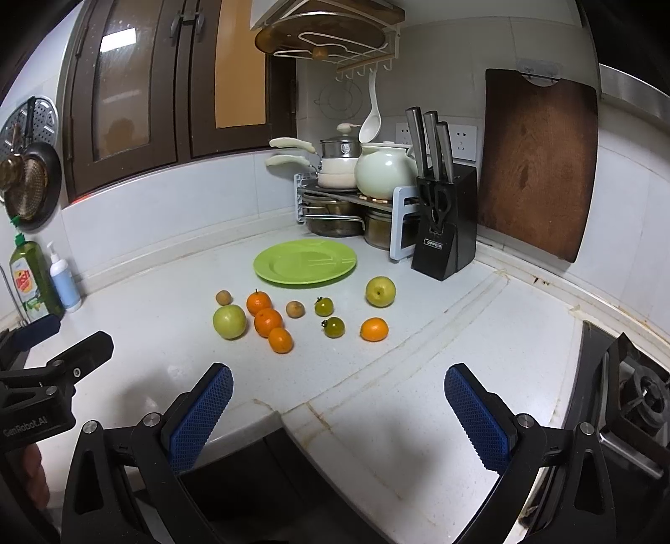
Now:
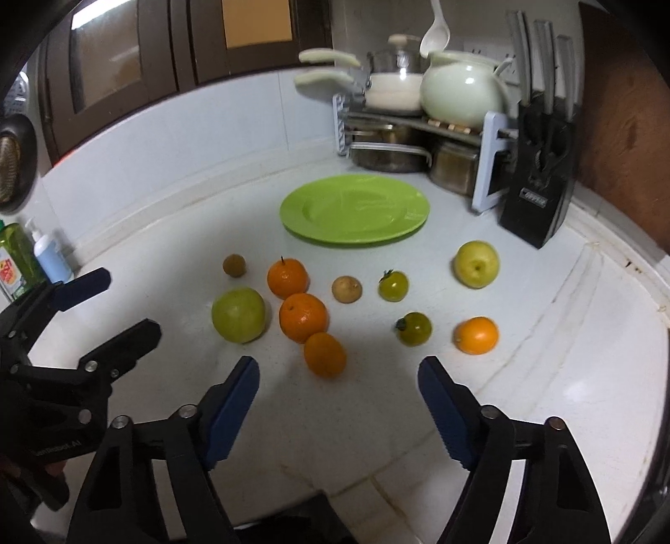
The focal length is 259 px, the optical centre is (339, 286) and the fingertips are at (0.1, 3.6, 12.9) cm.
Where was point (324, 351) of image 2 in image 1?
[280, 338]
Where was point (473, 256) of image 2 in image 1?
[375, 285]
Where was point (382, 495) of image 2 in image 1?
[313, 413]
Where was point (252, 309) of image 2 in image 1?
[238, 316]
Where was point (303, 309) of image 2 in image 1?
[268, 316]
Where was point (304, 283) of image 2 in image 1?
[269, 305]
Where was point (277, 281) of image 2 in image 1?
[252, 304]
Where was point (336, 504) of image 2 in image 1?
[286, 418]
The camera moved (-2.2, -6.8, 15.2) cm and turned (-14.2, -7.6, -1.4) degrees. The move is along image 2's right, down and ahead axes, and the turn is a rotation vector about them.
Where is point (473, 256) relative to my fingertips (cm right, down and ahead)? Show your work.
Same point in image 1: (375, 285)
Lens distortion: too large to triangulate
Depth: about 23.2 cm
Right of the camera: about 13.4 cm
Down from the camera: about -3.0 cm
Offset = (right, down, depth) - fingertips = (13.4, -3.0, 23.2) - (0.1, 3.6, 12.9) = (13.3, -6.6, 10.3) cm
Between the fingers? no
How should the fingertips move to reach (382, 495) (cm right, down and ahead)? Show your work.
Same point in image 1: (313, 413)
Lens distortion: too large to triangulate
Depth: about 12.7 cm
Right of the camera: about 2.8 cm
Down from the camera: about 13.8 cm
Offset = (right, down, depth) - fingertips = (2.8, 13.8, 12.7) - (0.1, 3.6, 12.9) = (2.7, 10.2, -0.2) cm
Between the fingers? no
